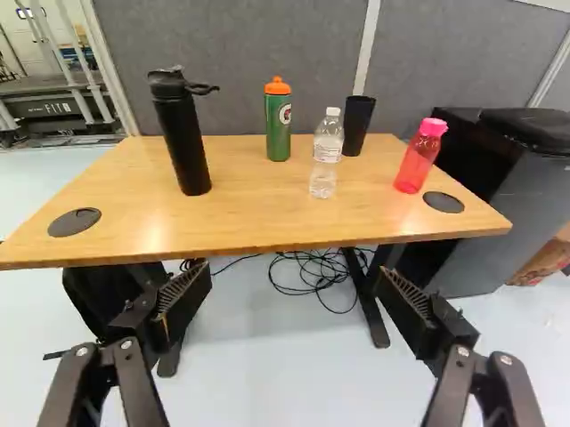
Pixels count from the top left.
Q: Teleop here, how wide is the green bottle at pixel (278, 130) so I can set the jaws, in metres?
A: 0.074 metres
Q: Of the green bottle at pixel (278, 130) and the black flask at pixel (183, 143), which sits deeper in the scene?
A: the green bottle
